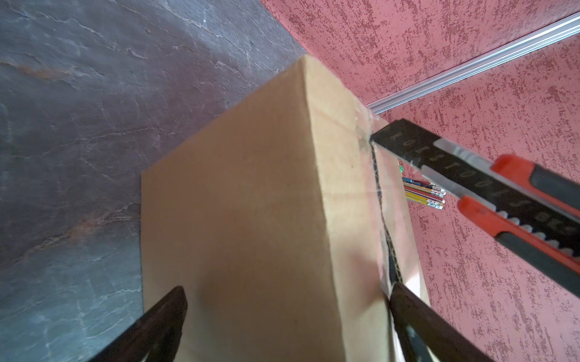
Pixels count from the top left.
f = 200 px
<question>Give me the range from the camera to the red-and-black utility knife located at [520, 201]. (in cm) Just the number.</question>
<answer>8.0</answer>
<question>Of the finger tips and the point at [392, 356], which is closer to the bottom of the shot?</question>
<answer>the point at [392, 356]</answer>
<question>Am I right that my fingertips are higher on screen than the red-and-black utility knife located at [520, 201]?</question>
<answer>no</answer>
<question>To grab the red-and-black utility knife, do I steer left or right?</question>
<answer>right</answer>
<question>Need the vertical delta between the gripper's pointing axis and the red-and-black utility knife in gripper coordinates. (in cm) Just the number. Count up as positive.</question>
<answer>+4.4</answer>
